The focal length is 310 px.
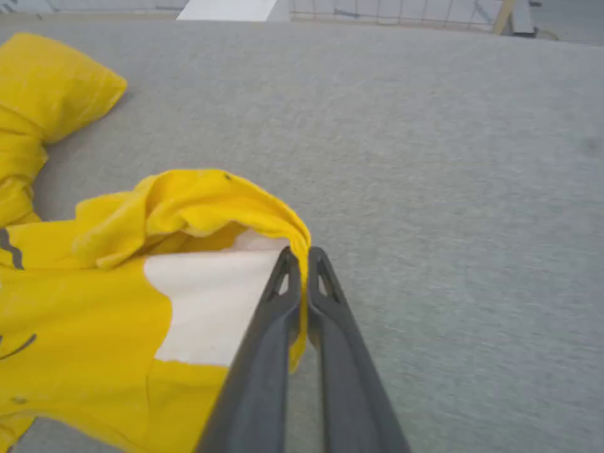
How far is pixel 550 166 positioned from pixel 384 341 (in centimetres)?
13.5

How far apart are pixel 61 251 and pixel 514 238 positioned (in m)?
0.23

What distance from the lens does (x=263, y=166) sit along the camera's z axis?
188 millimetres

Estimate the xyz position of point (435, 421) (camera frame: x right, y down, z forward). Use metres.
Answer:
(0.053, 0.078, 0.124)

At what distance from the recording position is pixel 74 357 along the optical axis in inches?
5.08

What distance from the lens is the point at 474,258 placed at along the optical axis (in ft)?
0.49

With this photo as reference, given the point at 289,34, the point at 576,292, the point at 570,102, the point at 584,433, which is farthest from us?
the point at 289,34

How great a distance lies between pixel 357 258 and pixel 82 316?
130mm

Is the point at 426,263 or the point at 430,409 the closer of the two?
the point at 430,409

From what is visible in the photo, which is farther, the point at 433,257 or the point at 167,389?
the point at 433,257

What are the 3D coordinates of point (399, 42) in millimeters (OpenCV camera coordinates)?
(75, -142, 239)

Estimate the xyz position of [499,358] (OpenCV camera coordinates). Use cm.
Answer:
(8.3, 5.5, 13.1)

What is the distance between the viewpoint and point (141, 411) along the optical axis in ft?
0.40

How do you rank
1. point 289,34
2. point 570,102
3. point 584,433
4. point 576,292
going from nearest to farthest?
1. point 584,433
2. point 576,292
3. point 570,102
4. point 289,34

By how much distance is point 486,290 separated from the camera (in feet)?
0.47

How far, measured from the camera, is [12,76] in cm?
18.3

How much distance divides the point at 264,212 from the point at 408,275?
0.246ft

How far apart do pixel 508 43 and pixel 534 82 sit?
1.83 inches

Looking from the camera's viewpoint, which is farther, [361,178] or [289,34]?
[289,34]

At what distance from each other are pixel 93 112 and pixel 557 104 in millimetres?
313

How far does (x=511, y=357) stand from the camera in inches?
5.16

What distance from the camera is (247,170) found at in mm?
187

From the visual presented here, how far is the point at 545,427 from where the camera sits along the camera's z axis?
0.392 ft
